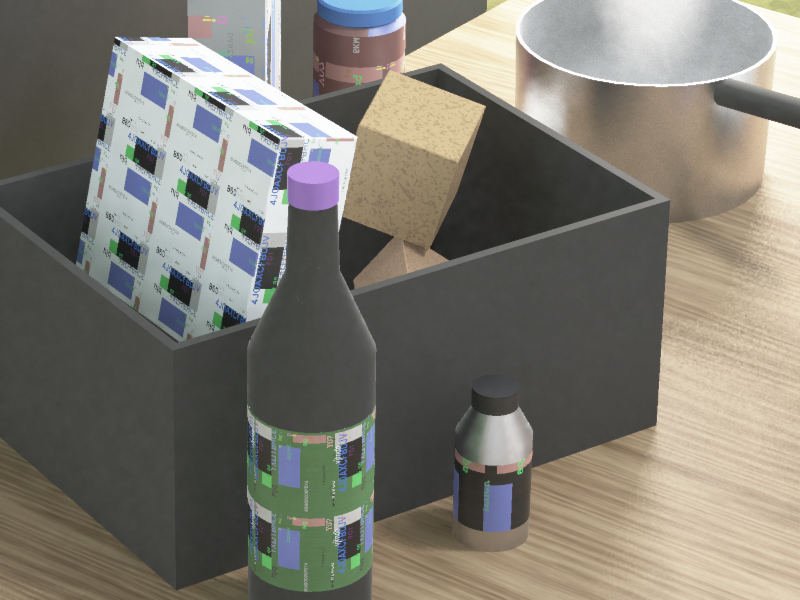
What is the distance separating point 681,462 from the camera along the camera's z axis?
2.31m

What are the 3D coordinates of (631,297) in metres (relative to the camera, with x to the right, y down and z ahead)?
(0.152, -0.002, 2.290)

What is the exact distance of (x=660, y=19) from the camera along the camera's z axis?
2753mm

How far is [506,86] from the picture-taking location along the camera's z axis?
9.322ft

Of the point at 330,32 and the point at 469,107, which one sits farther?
the point at 330,32

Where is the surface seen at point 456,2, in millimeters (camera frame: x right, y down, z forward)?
(51, -269, 3147)

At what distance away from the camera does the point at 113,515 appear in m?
2.21

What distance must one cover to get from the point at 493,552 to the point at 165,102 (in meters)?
0.35

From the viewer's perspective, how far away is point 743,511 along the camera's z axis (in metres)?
2.26

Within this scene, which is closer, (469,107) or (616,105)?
(469,107)

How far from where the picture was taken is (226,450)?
7.014 feet

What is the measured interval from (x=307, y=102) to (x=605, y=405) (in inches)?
11.79

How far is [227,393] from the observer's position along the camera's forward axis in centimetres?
212.0

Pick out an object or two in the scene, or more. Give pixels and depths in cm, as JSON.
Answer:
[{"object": "bottle", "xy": [311, 415], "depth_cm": 203.1}, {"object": "box", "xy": [410, 158], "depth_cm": 229.5}]

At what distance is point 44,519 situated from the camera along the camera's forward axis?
223.2 centimetres

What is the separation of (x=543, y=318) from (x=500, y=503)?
0.13 meters

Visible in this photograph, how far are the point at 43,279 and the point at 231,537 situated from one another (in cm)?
20.5

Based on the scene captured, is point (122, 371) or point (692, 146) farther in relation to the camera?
point (692, 146)
